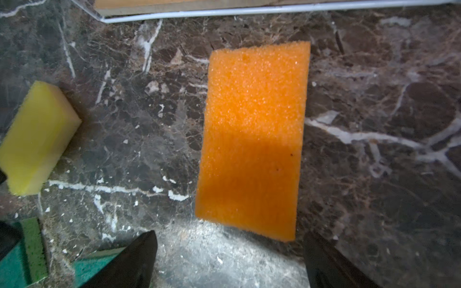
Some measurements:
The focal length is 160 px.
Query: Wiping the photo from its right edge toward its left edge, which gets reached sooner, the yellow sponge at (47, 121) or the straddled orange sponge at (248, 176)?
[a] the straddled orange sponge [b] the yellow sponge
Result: [a] the straddled orange sponge
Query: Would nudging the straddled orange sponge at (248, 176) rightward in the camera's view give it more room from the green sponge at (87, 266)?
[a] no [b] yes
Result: [b] yes
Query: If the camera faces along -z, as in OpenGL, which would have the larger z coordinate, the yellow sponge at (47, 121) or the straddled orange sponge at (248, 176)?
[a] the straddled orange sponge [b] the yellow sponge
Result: [a] the straddled orange sponge
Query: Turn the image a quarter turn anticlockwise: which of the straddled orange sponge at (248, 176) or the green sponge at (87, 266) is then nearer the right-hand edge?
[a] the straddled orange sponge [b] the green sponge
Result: [b] the green sponge
